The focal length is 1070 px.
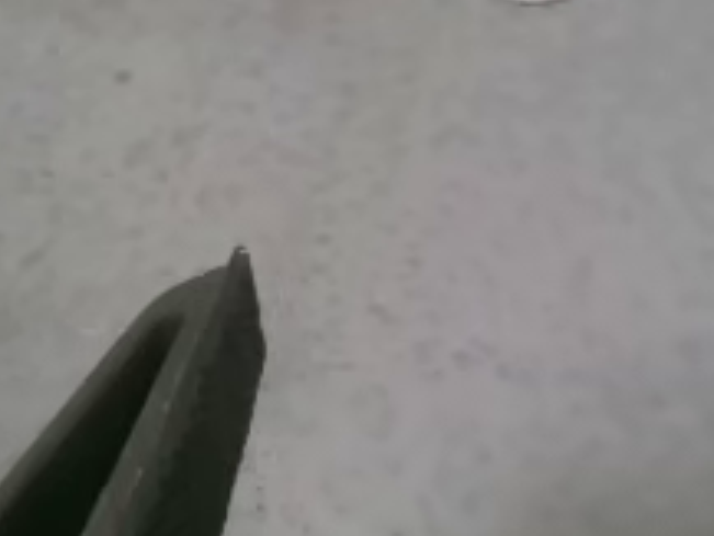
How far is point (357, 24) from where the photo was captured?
1.667 feet

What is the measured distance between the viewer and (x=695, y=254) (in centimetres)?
41.1

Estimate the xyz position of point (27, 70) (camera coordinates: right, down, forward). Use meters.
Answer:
(-0.149, -0.090, 0.526)

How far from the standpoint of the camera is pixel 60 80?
519 mm

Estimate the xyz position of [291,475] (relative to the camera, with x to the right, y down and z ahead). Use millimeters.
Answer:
(-23, 76, 393)

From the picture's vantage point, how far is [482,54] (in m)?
0.486

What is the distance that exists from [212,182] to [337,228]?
0.061m

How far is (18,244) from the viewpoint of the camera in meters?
0.472

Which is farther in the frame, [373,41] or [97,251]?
[373,41]

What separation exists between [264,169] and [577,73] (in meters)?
0.142

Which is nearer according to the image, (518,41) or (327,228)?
(327,228)

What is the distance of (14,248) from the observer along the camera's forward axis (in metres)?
0.471

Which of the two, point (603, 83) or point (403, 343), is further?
point (603, 83)

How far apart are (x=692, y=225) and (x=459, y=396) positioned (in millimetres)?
119

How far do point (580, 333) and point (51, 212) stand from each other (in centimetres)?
23.2

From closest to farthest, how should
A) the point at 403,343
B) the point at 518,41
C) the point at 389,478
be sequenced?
the point at 389,478
the point at 403,343
the point at 518,41

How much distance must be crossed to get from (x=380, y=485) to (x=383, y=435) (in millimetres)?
19

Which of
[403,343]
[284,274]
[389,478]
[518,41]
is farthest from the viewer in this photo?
[518,41]

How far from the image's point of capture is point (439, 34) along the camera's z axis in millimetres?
496

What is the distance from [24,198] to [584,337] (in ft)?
0.813

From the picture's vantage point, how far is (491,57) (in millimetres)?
484

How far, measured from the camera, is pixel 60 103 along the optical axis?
511 mm

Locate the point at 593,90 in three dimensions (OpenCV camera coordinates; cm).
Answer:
(10.4, -7.7, 46.4)
